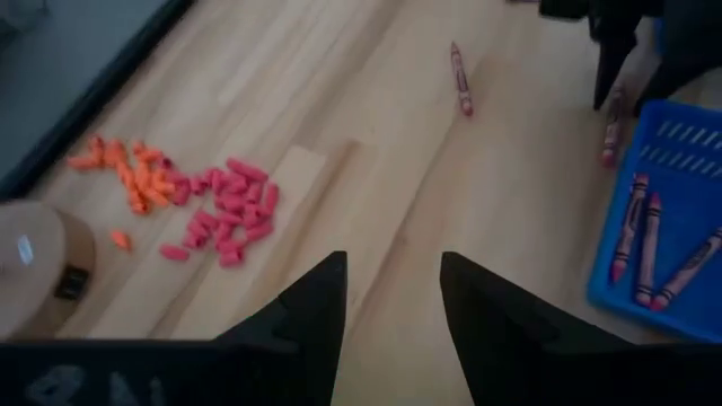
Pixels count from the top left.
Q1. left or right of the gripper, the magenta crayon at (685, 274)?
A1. Right

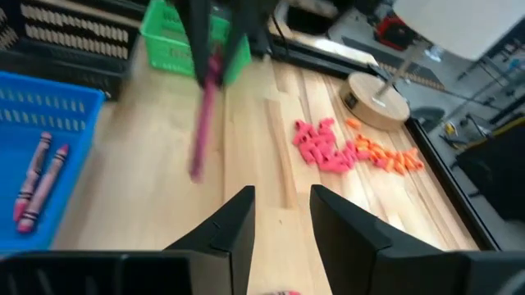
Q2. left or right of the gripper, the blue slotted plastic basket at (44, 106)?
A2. Left

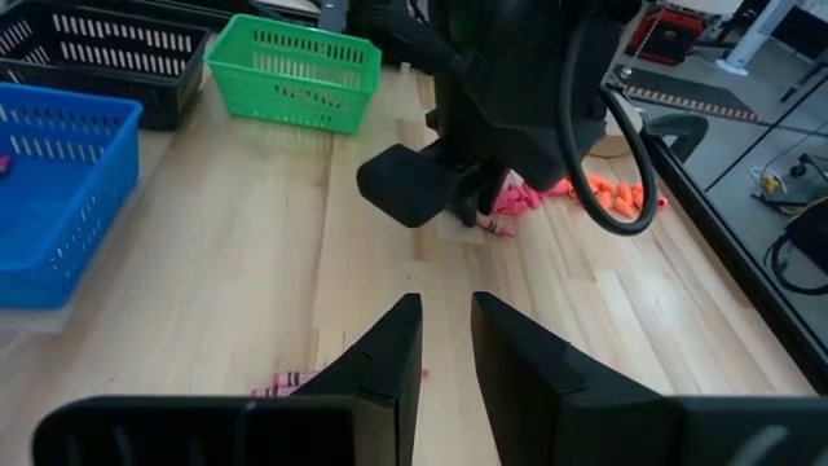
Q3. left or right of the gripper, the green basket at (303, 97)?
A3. Left

